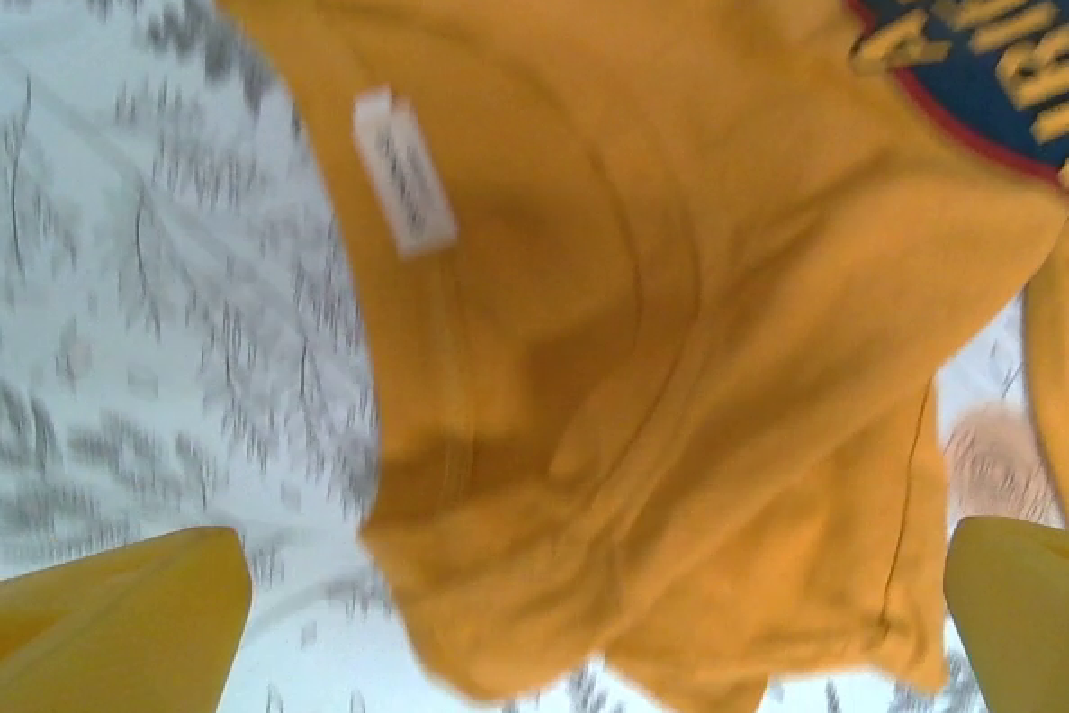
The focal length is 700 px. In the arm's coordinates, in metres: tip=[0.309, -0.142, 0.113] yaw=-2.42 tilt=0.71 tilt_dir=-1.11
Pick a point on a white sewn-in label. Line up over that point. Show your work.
White sewn-in label: at (386, 130)
Going straight down, the gripper lands at: (522, 512)
Error right in the image ≈ -0.038 m
Error up in the image ≈ 0.104 m
Image right, in the arm's axes = (cos(yaw), sin(yaw)) = (cos(-2.42), sin(-2.42)) = (-0.751, -0.661)
Image up, in the arm's axes = (-sin(yaw), cos(yaw)) = (0.661, -0.751)
Move = error right × image right + error up × image up = -0.038 × (-0.751, -0.661) + 0.104 × (0.661, -0.751) = (0.097, -0.053) m
New position = tip + move = (0.309, -0.142) + (0.097, -0.053) = (0.406, -0.195) m
Distance to move = √(0.097² + (-0.053)²) = 0.111 m
Lined up already (within 0.02 m)? 0.111 ≥ 0.02, so no
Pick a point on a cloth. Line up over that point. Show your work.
Cloth: at (702, 180)
Going straight down, the gripper lands at: (522, 512)
Error right in the image ≈ 0.052 m
Error up in the image ≈ 0.090 m
Image right, in the arm's axes = (cos(yaw), sin(yaw)) = (cos(-2.42), sin(-2.42)) = (-0.751, -0.661)
Image up, in the arm's axes = (-sin(yaw), cos(yaw)) = (0.661, -0.751)
Move = error right × image right + error up × image up = 0.052 × (-0.751, -0.661) + 0.090 × (0.661, -0.751) = (0.020, -0.102) m
New position = tip + move = (0.309, -0.142) + (0.020, -0.102) = (0.329, -0.244) m
Distance to move = √(0.020² + (-0.102)²) = 0.104 m
Lined up already (within 0.02 m)? 0.104 ≥ 0.02, so no
